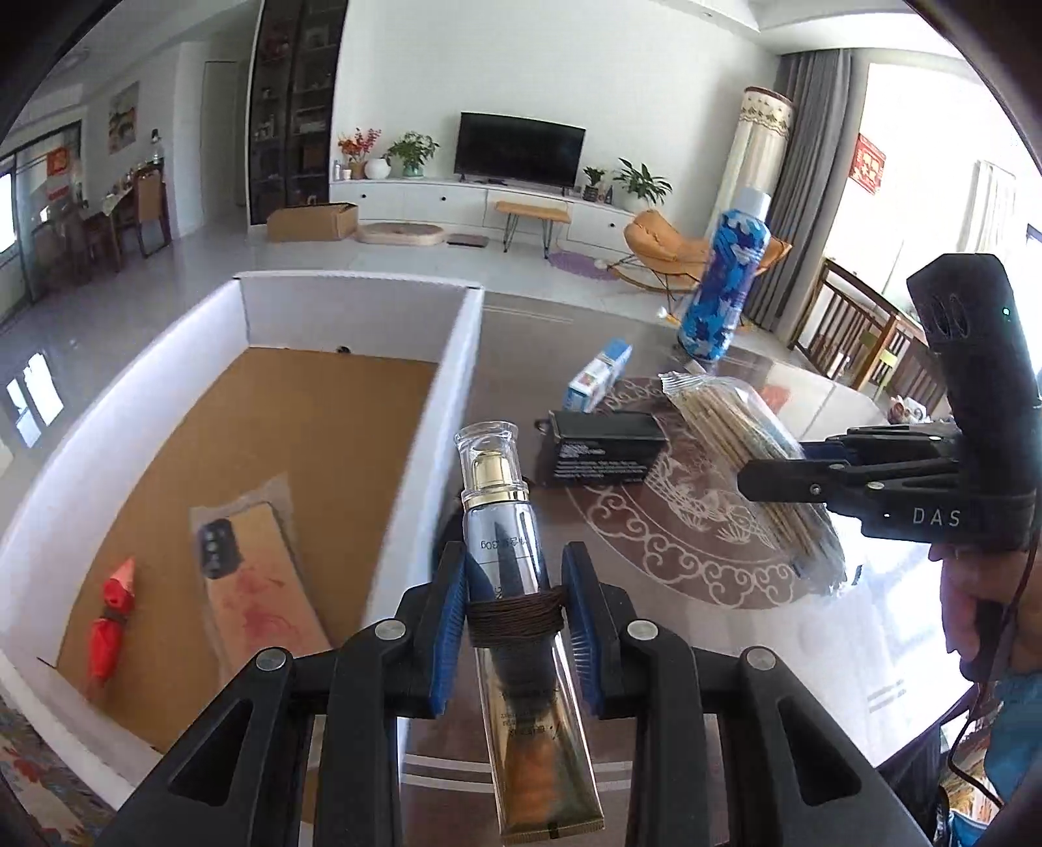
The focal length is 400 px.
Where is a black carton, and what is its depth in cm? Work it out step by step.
Position in the image: (605, 449)
Edges: (600, 412), (600, 483)
Apparent size = 483 - 412 = 71 px
Actual size: about 6.3 cm
Distance = focal length * actual size / apparent size = 400 * 6.3 / 71 = 35.5 cm
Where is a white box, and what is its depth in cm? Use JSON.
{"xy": [455, 390], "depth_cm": 26.8}
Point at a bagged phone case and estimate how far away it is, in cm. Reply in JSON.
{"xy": [254, 579], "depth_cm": 22.9}
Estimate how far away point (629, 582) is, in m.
0.292
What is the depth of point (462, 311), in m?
0.350
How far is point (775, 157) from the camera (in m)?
1.738
